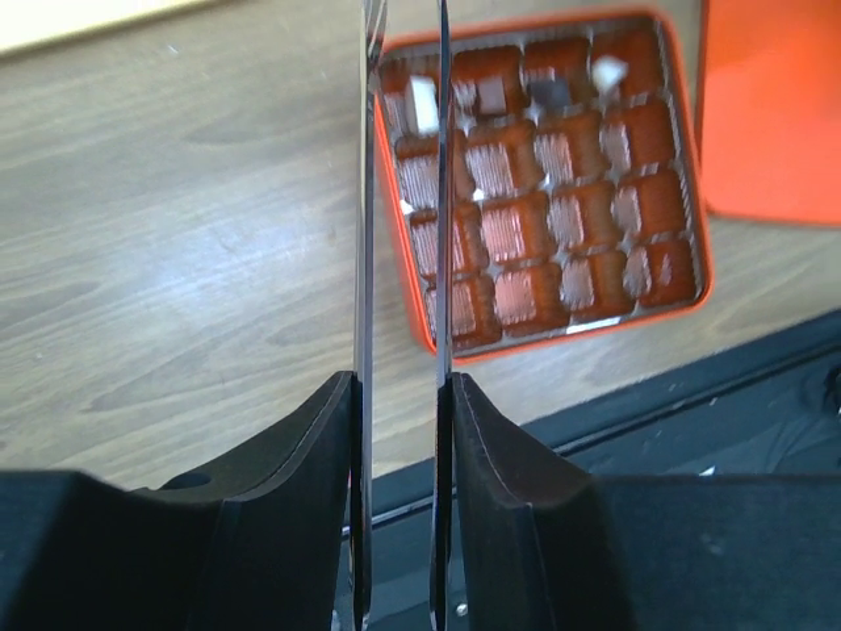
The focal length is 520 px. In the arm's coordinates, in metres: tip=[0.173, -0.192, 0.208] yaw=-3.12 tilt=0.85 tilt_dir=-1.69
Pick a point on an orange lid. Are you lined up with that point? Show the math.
Orange lid: pixel (769, 99)
Where the gripper would land if lowered straight down: (370, 340)
Error right in the image ≈ 0.290 m
Error up in the image ≈ 0.172 m
Image right, in the arm's axes = (cos(yaw), sin(yaw)) = (cos(-3.12), sin(-3.12)) = (-1.000, -0.022)
Image up, in the arm's axes = (-sin(yaw), cos(yaw)) = (0.022, -1.000)
Move = error right × image right + error up × image up = 0.290 × (-1.000, -0.022) + 0.172 × (0.022, -1.000) = (-0.286, -0.178) m
Target = tip + move = (0.173, -0.192) + (-0.286, -0.178) = (-0.113, -0.370) m
Distance to move = √((-0.286)² + (-0.178)²) = 0.337 m
Lined up (within 0.02 m)? 0.337 ≥ 0.02, so no
